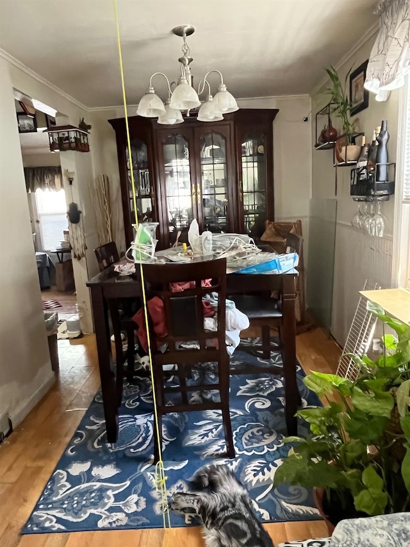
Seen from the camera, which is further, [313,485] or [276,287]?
[276,287]

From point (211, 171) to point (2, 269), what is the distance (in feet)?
7.21

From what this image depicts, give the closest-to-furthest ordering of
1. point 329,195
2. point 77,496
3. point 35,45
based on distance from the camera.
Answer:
point 77,496
point 35,45
point 329,195

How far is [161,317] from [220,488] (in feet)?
2.61

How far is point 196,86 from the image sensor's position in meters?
3.41

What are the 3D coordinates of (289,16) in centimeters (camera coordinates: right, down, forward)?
(44, -134, 208)

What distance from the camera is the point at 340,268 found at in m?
3.12

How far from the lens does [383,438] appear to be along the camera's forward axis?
1.08 m

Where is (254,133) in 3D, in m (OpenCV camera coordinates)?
(0.47, -1.33, 3.78)

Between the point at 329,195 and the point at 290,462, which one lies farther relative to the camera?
the point at 329,195

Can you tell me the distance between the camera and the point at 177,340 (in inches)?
72.2

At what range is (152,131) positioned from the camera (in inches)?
145

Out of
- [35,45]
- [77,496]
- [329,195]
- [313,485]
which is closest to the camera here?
[313,485]

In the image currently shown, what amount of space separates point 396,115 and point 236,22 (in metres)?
0.98

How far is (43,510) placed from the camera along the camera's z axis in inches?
67.1

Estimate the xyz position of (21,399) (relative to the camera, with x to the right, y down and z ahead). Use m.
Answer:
(-1.12, 0.77, 2.42)

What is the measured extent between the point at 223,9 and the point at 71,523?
96.1 inches

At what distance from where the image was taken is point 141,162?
3.84 m

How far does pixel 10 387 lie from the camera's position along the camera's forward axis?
2314mm

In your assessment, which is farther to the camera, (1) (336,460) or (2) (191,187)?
(2) (191,187)

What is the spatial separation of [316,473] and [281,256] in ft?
3.86

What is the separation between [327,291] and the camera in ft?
11.2

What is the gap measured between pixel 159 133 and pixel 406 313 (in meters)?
2.82
